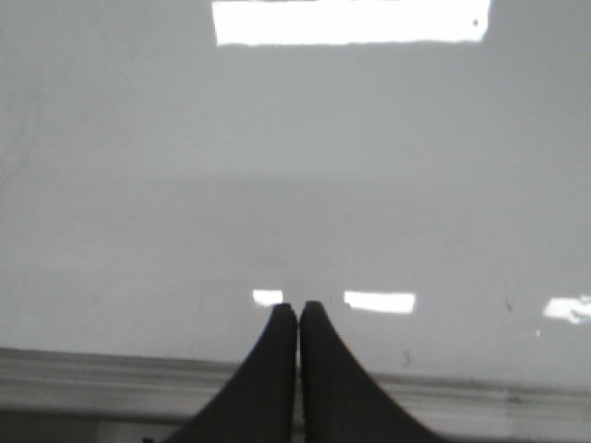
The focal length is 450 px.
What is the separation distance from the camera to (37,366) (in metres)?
0.16

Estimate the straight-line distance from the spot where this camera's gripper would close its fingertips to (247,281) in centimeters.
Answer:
5.3

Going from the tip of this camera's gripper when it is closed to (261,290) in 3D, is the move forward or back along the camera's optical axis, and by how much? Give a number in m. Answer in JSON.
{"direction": "forward", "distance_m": 0.048}

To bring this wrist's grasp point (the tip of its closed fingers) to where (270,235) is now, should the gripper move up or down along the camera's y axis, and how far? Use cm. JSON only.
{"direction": "up", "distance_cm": 2.3}

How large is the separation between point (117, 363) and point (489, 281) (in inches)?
5.34

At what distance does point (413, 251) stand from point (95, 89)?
0.439 feet

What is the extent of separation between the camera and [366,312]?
0.16m

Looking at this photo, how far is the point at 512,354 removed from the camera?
6.36 inches

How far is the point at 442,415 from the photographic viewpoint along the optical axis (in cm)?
15.9

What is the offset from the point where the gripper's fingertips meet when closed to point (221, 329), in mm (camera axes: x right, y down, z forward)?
(-29, 11, 47)

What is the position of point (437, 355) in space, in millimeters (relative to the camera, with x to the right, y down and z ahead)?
(49, 51, 162)

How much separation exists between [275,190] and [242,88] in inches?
1.62

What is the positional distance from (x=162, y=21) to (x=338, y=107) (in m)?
0.07

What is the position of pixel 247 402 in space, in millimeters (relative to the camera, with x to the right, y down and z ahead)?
(-8, 30, 72)

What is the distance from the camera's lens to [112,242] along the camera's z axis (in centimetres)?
16.8

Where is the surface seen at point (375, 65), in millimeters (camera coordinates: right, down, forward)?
(29, -55, 171)

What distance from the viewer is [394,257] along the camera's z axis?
0.17 meters

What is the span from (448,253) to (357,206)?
37mm

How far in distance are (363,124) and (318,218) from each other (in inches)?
1.55

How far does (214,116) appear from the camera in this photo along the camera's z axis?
0.17 metres

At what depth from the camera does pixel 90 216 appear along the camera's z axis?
0.554 feet

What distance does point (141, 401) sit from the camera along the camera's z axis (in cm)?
15.9
